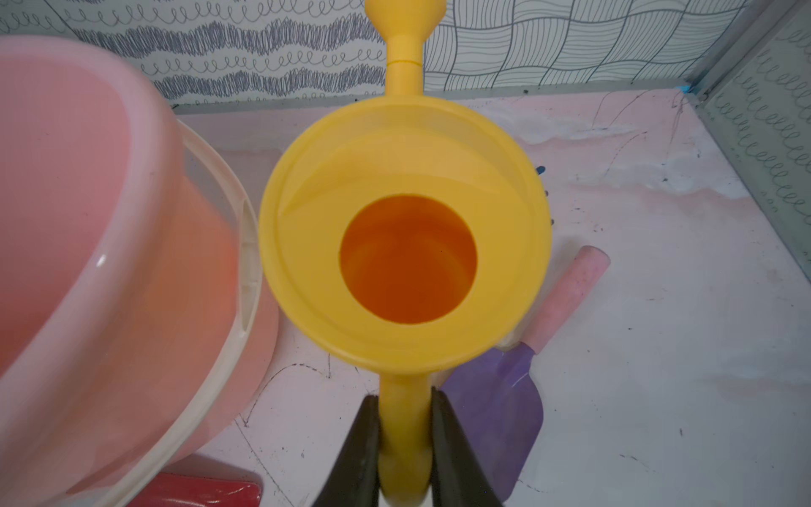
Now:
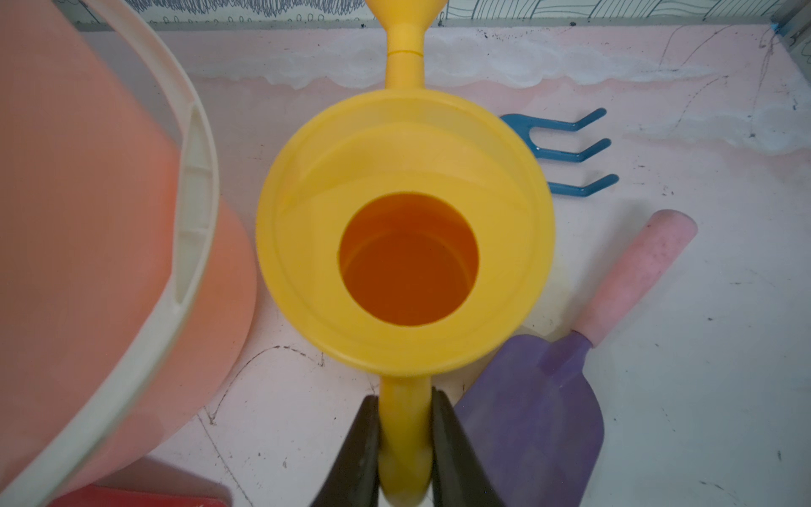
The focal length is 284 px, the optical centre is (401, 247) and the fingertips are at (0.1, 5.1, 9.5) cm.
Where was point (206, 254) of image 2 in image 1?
[258, 299]
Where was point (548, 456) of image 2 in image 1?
[501, 440]
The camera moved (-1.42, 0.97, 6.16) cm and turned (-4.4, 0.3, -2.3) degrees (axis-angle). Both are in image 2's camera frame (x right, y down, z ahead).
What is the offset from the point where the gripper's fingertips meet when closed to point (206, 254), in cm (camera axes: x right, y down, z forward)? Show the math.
Same point in image 1: (258, 299)
Lens distortion: small
Corrected for the turn = (258, 299) rotated by (4.4, -0.3, 2.3) degrees = (256, 271)
Disparity in x = 256 - 206 = 50 px
Pixels from centre = 256 - 401 = -145 px
Depth = (focal length × move right - pixels from centre × move ahead) / disparity = (284 × (-1.42) - (-145) × 6.16) / 50 = (-403.28 - (-893.2)) / 50 = 489.92 / 50 = 9.8 cm
Right of the camera = (x - centre x) × depth / focal length = (206 - 401) × 9.8 / 284 = -6.7 cm
Down from the camera = (y - centre y) × depth / focal length = (254 - 247) × 9.8 / 284 = 0.2 cm
From the fingertips = (right, down, depth) - fingertips = (-6.7, 0.2, 9.8) - (0.1, 5.1, 9.5) = (-6.8, -4.9, 0.3) cm
Between the fingers? no
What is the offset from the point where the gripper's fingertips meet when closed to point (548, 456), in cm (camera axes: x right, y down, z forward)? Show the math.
Same point in image 1: (501, 440)
Lens distortion: small
Corrected for the turn = (501, 440) rotated by (4.4, -0.3, 2.3) degrees = (488, 413)
Disparity in x = 488 - 548 = -60 px
Pixels from centre = 488 - 401 = 87 px
Depth = (focal length × move right - pixels from centre × move ahead) / disparity = (284 × (-1.42) - 87 × 6.16) / (-60) = (-403.28 - 535.92) / (-60) = -939.2 / (-60) = 15.7 cm
Right of the camera ≈ 8.1 cm
Down from the camera ≈ 10.8 cm
From the fingertips = (right, down, depth) - fingertips = (8.1, 10.8, 15.7) - (0.1, 5.1, 9.5) = (8.0, 5.7, 6.2) cm
Between the fingers? no
